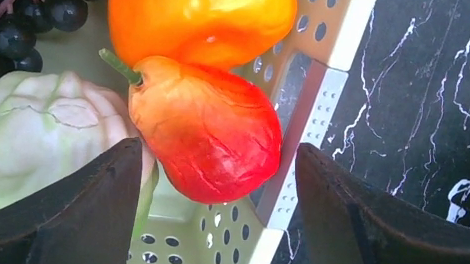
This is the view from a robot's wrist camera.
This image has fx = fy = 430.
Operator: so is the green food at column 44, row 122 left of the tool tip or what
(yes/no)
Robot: Yes.
